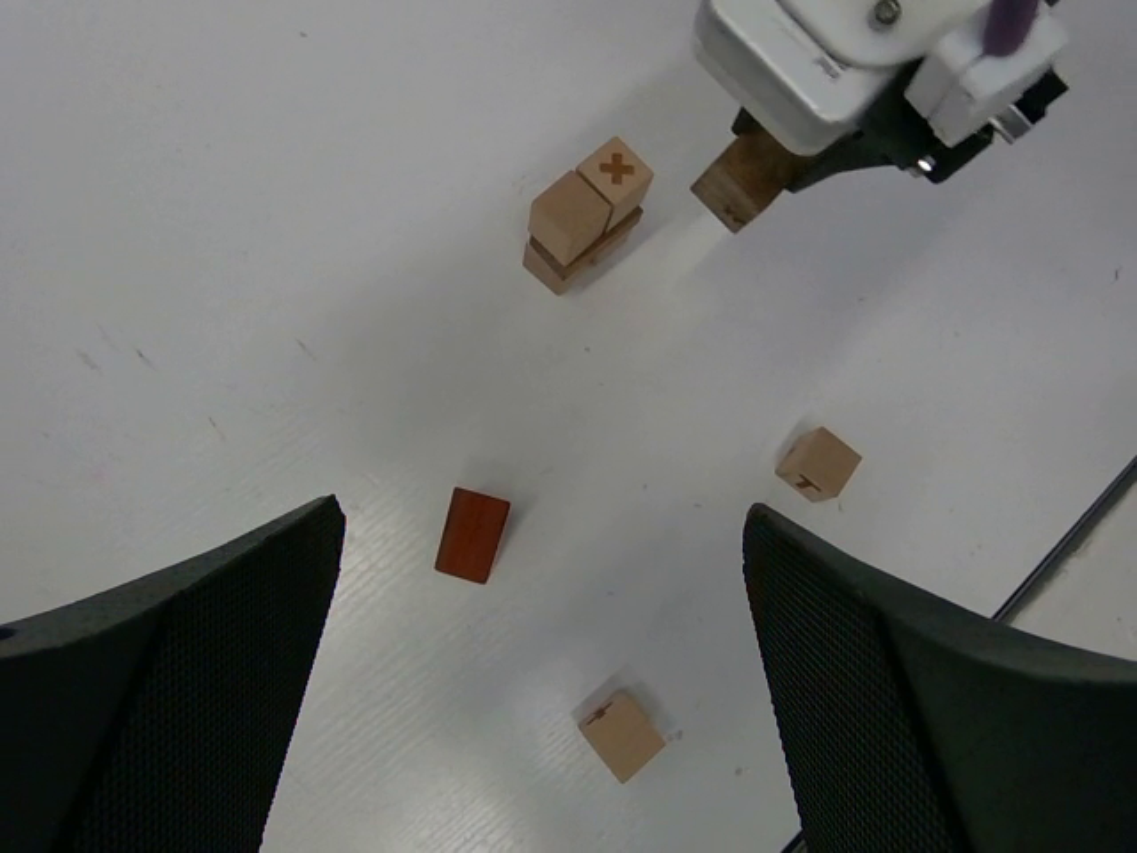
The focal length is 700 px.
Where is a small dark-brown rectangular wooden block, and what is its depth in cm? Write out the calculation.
Pixel: (475, 519)
Edge pixels: (445, 528), (498, 543)
Span in pixels = sqrt((498 - 445)**2 + (543 - 528)**2) = 55 px
Physical span ~ 2.9 cm
Depth = focal length * physical span / span in pixels = 700 * 2.9 / 55 = 36.9 cm
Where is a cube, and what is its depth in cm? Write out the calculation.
Pixel: (819, 462)
Edge pixels: (798, 492), (839, 439)
Span in pixels = sqrt((839 - 798)**2 + (492 - 439)**2) = 67 px
Physical span ~ 3.7 cm
Depth = focal length * physical span / span in pixels = 700 * 3.7 / 67 = 38.7 cm
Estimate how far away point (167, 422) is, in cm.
37.6
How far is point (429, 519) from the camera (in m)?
0.384
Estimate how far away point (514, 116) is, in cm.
44.1
